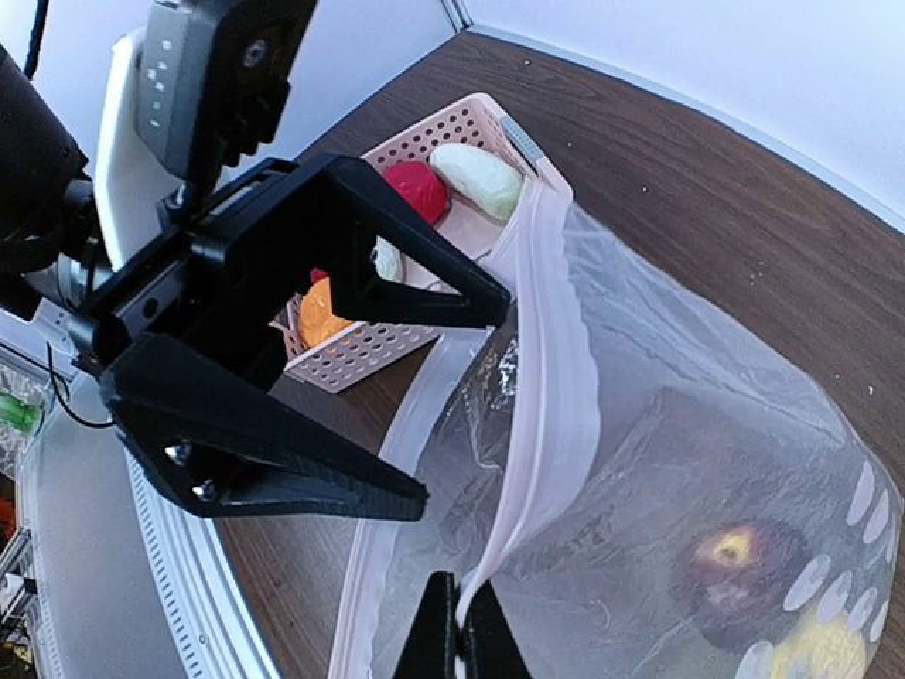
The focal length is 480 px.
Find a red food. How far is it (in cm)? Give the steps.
Position in the image: (416, 183)
Edge pixels: (398, 164), (444, 210)
Span in the image = sqrt((444 - 398)^2 + (210 - 164)^2) = 65 px
True span: about 6.8 cm
Distance = focal length * true span / span in the image = 480 * 6.8 / 65 = 50.2 cm
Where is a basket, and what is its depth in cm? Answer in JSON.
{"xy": [357, 352], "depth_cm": 41.7}
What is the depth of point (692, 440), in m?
0.305
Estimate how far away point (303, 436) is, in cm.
10.1
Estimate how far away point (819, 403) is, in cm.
28.9
